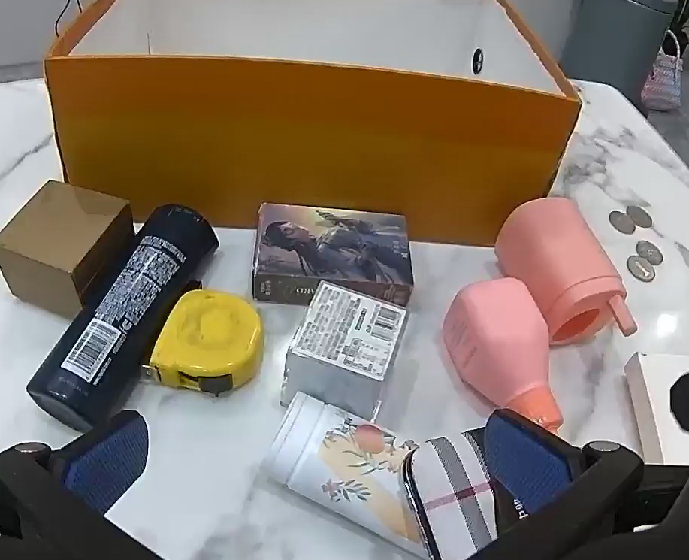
<question>what is distance of pixel column 387, row 122 to the camera
Report lengths in cm. Roughly is fine. Just the number.</question>
<answer>28</answer>
<question>What's the range from the camera to pixel column 208, row 402? Report lengths in cm. Roughly is fine. Just the number.</question>
<answer>26</answer>
<question>How far off is pixel column 571, row 161 from whoever took this picture? Report lengths in cm. Roughly is fine. Just the number.</question>
<answer>44</answer>
<question>What's the distance from my viewpoint to pixel column 397, row 333? Report lengths in cm. Roughly is fine. Just the number.</question>
<answer>24</answer>
<question>Where along the depth axis is pixel column 670, row 256, counting from the camera? Report lengths in cm. Roughly is fine. Just the number.</question>
<answer>38</answer>
<question>Depth estimate for pixel column 303, row 538, please. Report lengths in cm. Roughly is fine. Just the number.</question>
<answer>22</answer>
<question>Estimate depth: pixel column 310, row 297. Report lengths in cm. Roughly is fine. Just the number.</question>
<answer>30</answer>
